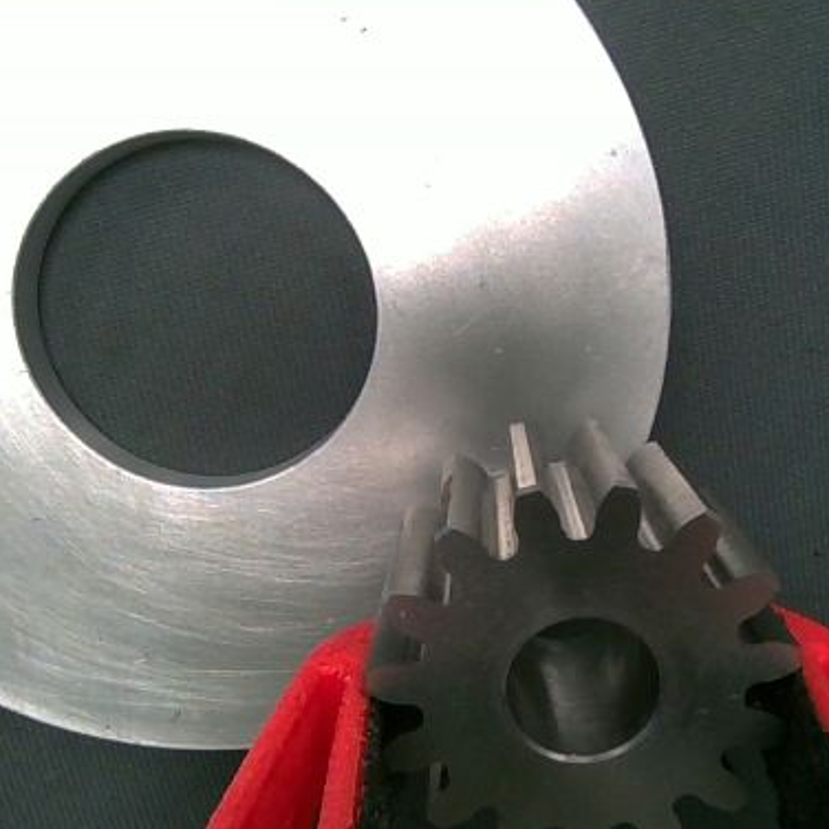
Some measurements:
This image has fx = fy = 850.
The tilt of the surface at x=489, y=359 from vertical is 88°.
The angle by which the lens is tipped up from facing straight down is 11°.
